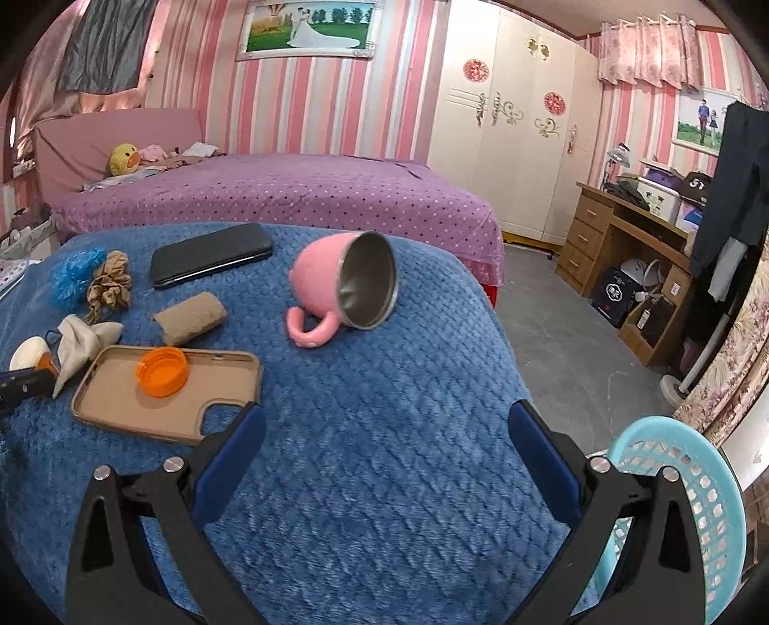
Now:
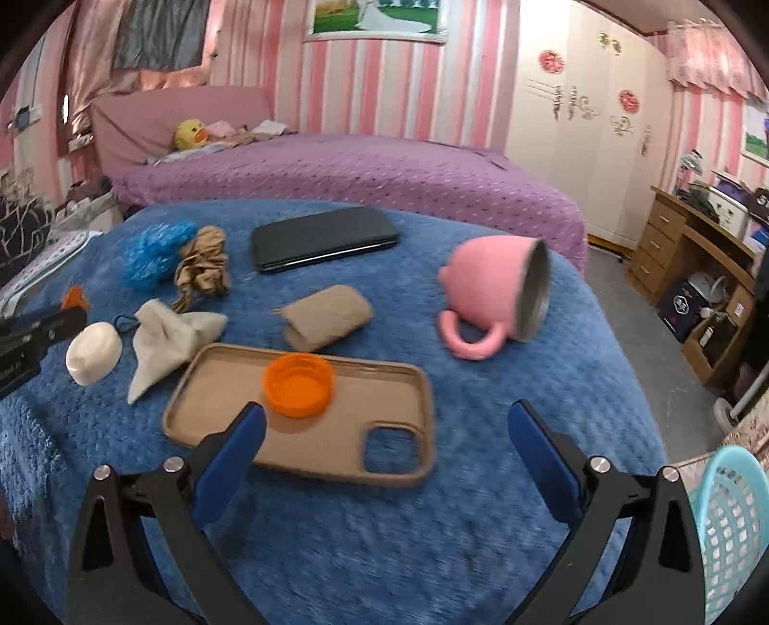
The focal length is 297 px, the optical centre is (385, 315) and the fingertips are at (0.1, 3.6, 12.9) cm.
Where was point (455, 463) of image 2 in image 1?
[279, 435]
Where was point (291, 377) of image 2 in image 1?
[160, 367]
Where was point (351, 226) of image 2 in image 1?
[233, 242]
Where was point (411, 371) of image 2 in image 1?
[249, 358]
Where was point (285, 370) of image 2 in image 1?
[155, 361]
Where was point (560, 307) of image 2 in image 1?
[419, 296]
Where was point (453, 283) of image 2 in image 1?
[297, 282]
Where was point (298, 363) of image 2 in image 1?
[164, 355]
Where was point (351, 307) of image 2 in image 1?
[208, 309]
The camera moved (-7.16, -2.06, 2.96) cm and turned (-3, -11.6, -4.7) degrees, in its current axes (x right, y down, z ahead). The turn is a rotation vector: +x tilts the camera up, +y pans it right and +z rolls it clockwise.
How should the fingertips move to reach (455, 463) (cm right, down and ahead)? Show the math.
In image 1: (279, 435)
Lens distortion: too large to triangulate
Estimated depth ~ 13.6 cm
Right of the camera ~ 3.6 cm
Down from the camera ~ 7.6 cm
From the fingertips = (right, down, depth) - fingertips = (3.6, 7.6, 13.6) - (0.1, 3.6, 12.9) = (3.5, 4.0, 0.7) cm
Would the fingertips close on that exact spot? no
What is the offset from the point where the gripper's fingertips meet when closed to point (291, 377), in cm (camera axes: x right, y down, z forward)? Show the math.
In image 1: (160, 367)
Lens distortion: too large to triangulate
Estimated depth ~ 16.0 cm
Right of the camera ~ -5.3 cm
Down from the camera ~ 3.5 cm
From the fingertips = (right, down, depth) - fingertips = (-5.3, 3.5, 16.0) - (0.1, 3.6, 12.9) = (-5.4, -0.1, 3.1) cm
Would the fingertips close on that exact spot? no
